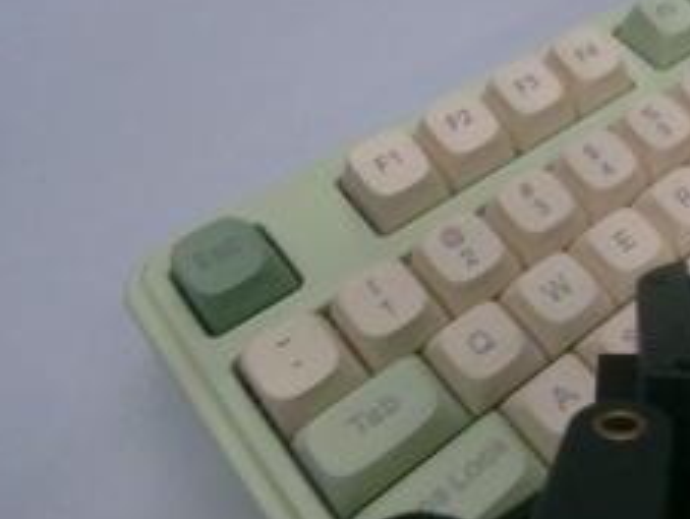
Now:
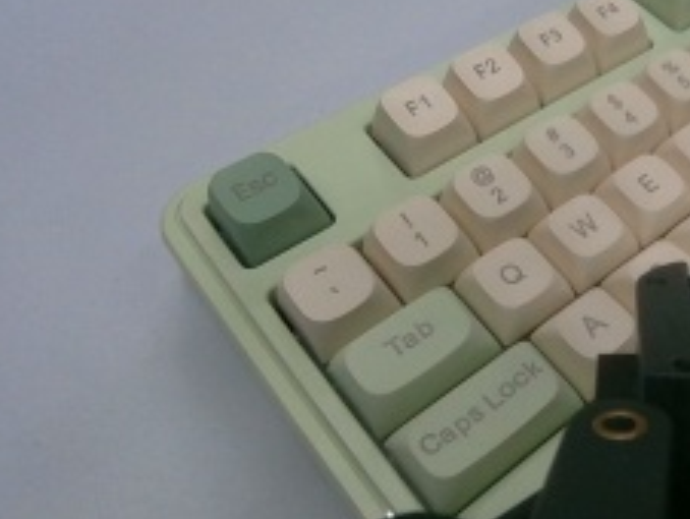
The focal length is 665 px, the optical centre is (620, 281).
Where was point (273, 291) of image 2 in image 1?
[236, 362]
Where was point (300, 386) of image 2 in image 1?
[263, 463]
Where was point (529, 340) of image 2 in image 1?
[499, 410]
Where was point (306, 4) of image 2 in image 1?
[288, 38]
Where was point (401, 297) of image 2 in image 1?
[369, 366]
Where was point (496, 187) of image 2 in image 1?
[466, 249]
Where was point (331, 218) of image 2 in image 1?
[298, 281]
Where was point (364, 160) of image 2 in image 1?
[334, 217]
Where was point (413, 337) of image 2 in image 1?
[378, 413]
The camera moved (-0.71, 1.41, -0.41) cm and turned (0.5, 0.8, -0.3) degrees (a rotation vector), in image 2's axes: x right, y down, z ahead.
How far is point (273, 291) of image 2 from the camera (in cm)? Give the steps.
In image 1: (236, 362)
Lens distortion: small
Without the rotation = (236, 362) rotated by (-0.5, -0.8, 0.3) degrees = (223, 367)
Parallax in y = 367 - 291 = 76 px
Pixels from centre = 367 - 281 = 86 px
Depth = (focal length * move down - pixels from centre * move ahead) / parallax = (665 * 1.41 - 86 * (-0.41)) / 76 = (937.65 - (-35.26)) / 76 = 972.91 / 76 = 12.8 cm
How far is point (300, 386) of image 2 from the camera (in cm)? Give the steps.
In image 1: (263, 463)
Lens distortion: small
Without the rotation = (263, 463) rotated by (-0.5, -0.8, 0.3) degrees = (249, 469)
Parallax in y = 469 - 386 = 83 px
Pixels from centre = 469 - 281 = 188 px
Depth = (focal length * move down - pixels from centre * move ahead) / parallax = (665 * 1.41 - 188 * (-0.41)) / 83 = (937.65 - (-77.08)) / 83 = 1014.73 / 83 = 12.2 cm
